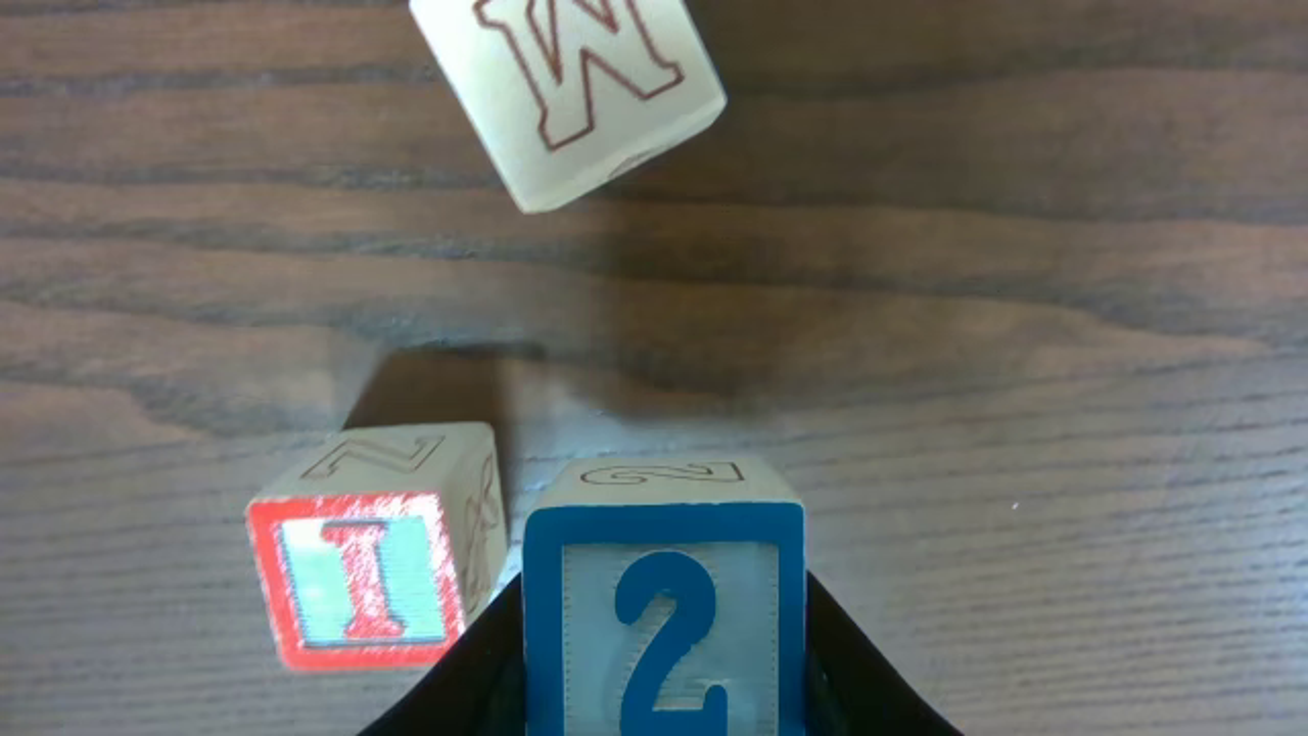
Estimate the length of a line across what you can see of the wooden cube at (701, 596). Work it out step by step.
True size: about 3.2 cm
Edge pixels: (524, 596), (804, 596)
Apparent size = 804 - 524 = 280 px
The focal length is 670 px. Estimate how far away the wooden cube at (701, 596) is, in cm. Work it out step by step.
Depth = focal length * true size / apparent size = 670 * 3.2 / 280 = 7.7 cm
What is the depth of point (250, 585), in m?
0.13
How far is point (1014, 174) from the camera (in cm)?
11.4
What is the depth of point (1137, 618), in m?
0.14
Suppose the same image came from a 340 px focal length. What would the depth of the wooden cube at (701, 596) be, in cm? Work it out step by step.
Depth = focal length * true size / apparent size = 340 * 3.2 / 280 = 3.9 cm
